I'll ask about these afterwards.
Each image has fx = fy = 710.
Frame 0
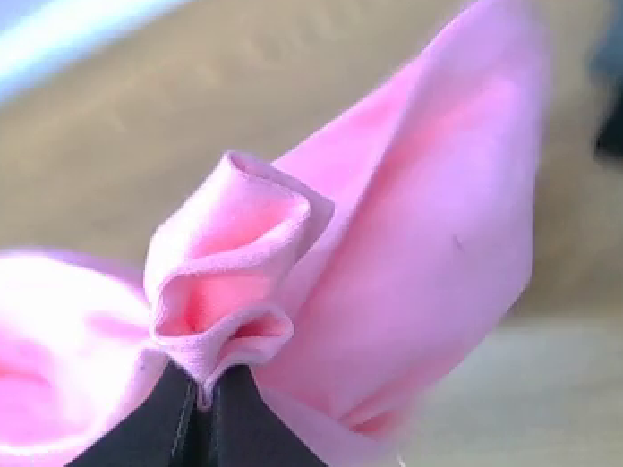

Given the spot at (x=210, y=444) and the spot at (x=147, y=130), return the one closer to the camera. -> The spot at (x=210, y=444).
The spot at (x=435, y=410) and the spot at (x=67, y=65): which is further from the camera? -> The spot at (x=67, y=65).
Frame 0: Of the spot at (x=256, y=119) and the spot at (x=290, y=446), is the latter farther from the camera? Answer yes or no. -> No.
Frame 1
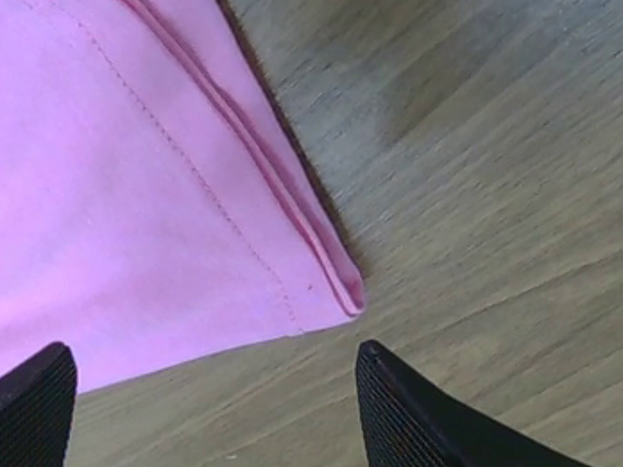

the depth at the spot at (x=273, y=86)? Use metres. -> 0.176 m.
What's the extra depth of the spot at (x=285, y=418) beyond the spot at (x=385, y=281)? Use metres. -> 0.039 m.
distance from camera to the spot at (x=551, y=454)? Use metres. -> 0.089 m.
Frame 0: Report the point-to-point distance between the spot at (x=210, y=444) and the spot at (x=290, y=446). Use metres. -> 0.011 m.
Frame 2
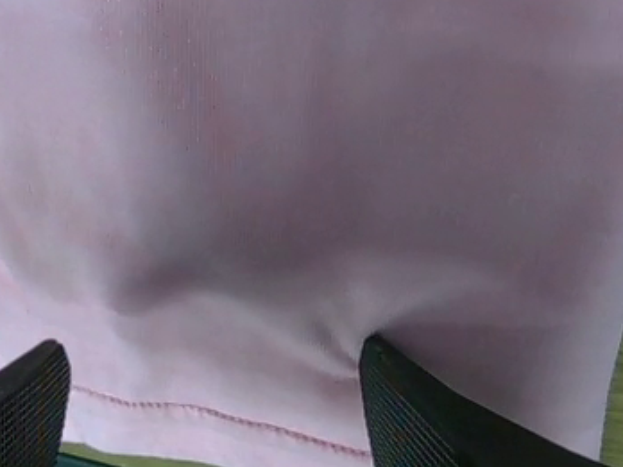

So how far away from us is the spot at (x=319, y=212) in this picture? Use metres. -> 0.124 m.
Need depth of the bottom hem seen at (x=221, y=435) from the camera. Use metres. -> 0.179 m.
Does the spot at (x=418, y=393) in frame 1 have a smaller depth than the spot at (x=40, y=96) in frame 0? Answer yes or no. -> Yes.
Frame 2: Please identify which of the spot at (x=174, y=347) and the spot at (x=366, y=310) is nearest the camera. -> The spot at (x=366, y=310).
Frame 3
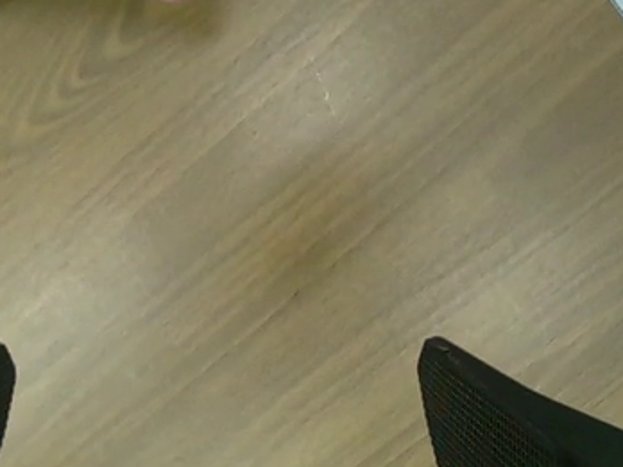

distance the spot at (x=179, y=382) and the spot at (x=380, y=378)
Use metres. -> 0.084 m.
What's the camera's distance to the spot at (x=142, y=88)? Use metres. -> 0.281 m.
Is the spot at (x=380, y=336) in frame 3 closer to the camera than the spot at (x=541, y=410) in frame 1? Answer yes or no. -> No.
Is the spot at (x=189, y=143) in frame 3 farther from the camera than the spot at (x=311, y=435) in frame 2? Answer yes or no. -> Yes.
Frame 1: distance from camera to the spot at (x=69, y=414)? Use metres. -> 0.139 m.
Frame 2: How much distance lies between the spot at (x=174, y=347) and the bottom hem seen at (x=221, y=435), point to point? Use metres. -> 0.033 m.
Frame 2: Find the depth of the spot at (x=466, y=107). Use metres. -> 0.105 m.
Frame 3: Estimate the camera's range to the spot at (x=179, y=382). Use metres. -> 0.294 m.
